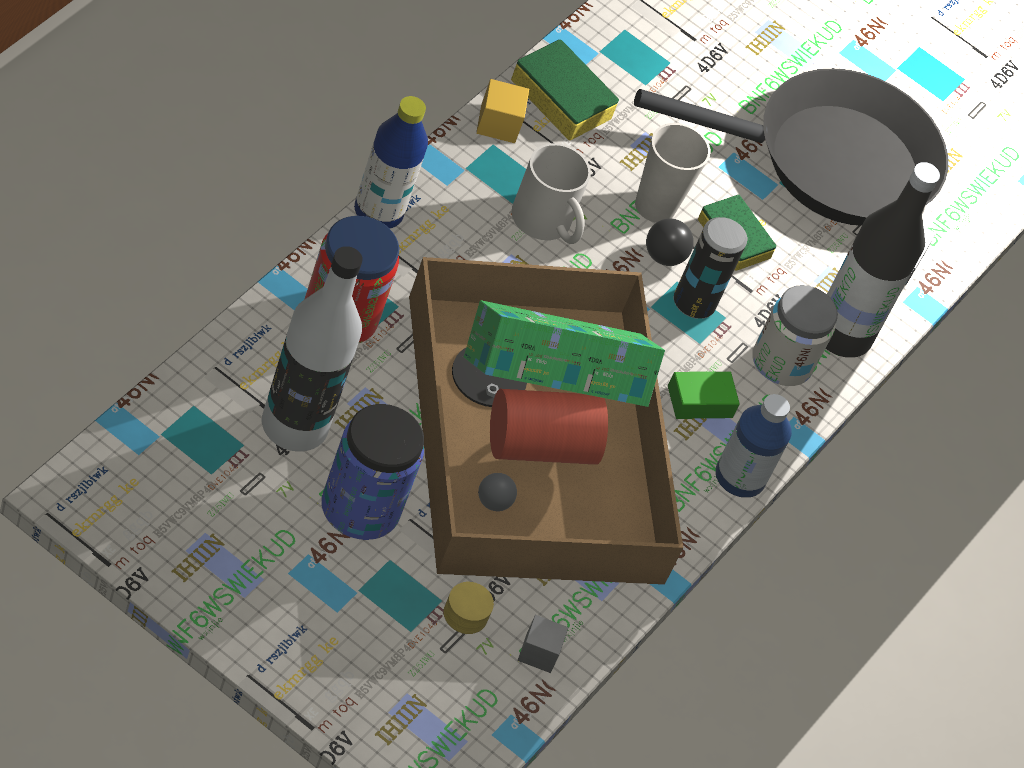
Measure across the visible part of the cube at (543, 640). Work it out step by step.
Real span ≈ 5.2 cm
Endpoints: (534, 666), (551, 621)
Apparent span = √((551 − 534)² + (666 − 621)²) = 48 px
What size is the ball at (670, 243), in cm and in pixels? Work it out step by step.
Real span ≈ 5.6 cm
Endpoints: (670, 218), (670, 265)
Apparent span = 265 − 218 = 47 px
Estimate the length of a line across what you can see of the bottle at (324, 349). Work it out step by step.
Real span ≈ 7.4 cm
Endpoints: (286, 338), (352, 358)
Apparent span = √((352 − 286)² + (358 − 338)²) = 69 px
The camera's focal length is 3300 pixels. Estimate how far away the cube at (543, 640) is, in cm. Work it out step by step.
Distance = focal length × real span ÷ apparent span = 3300 × 5.2 ÷ 48 = 357.5 cm
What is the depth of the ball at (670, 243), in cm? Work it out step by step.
Distance = focal length × real span ÷ apparent span = 3300 × 5.6 ÷ 47 = 393.2 cm
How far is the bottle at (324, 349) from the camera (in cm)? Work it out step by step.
Distance = focal length × real span ÷ apparent span = 3300 × 7.4 ÷ 69 = 353.9 cm
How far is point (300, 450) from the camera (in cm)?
364.5
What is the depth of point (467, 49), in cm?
503.5
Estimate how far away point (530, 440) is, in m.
3.620
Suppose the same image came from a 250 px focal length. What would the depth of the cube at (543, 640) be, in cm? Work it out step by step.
Distance = focal length × real span ÷ apparent span = 250 × 5.2 ÷ 48 = 27.1 cm
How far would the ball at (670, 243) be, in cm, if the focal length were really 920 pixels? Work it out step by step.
Distance = focal length × real span ÷ apparent span = 920 × 5.6 ÷ 47 = 109.6 cm
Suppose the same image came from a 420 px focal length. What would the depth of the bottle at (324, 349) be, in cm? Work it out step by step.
Distance = focal length × real span ÷ apparent span = 420 × 7.4 ÷ 69 = 45.0 cm
